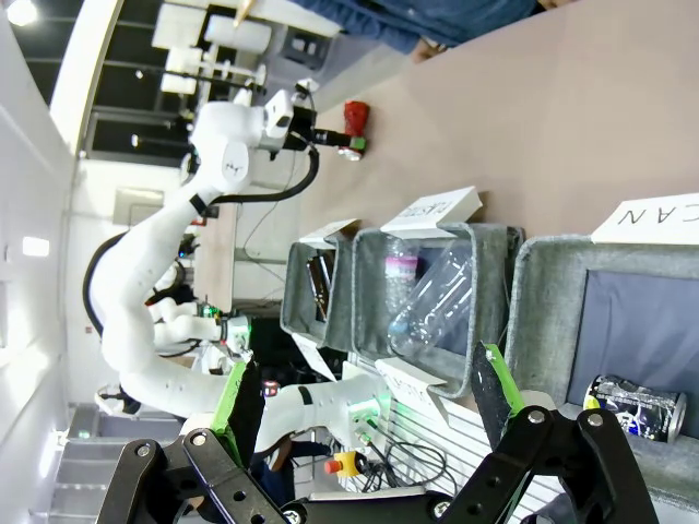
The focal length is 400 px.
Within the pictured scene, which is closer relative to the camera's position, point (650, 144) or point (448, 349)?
point (650, 144)

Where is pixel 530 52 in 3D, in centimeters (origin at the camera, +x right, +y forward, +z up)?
(27.1, 46.9, 31.7)

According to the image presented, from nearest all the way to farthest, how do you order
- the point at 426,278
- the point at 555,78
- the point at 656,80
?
1. the point at 656,80
2. the point at 555,78
3. the point at 426,278

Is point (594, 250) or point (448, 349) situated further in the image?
point (448, 349)

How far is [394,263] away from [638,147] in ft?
1.373

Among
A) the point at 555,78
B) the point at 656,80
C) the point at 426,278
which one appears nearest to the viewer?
the point at 656,80

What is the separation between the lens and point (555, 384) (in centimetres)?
40.5

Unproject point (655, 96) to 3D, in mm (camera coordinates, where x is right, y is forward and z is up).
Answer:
(333, 296, 187)

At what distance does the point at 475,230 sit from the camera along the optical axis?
1.436 ft

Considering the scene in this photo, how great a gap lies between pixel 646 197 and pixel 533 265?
14.9 centimetres

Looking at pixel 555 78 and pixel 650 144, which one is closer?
pixel 650 144

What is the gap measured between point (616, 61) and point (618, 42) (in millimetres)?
27

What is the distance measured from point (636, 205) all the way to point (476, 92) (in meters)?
0.355

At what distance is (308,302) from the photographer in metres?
0.899

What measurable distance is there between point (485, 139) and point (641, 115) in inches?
10.91

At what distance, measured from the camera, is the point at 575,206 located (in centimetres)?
41.5

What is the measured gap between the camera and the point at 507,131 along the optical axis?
1.726 feet

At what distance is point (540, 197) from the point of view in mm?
468

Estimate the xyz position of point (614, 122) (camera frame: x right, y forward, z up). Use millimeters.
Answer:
(309, 355, 170)

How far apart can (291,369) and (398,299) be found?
1184 mm

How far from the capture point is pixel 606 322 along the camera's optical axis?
14.39 inches

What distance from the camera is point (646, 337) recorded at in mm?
317

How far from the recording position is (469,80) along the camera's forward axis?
1.969ft
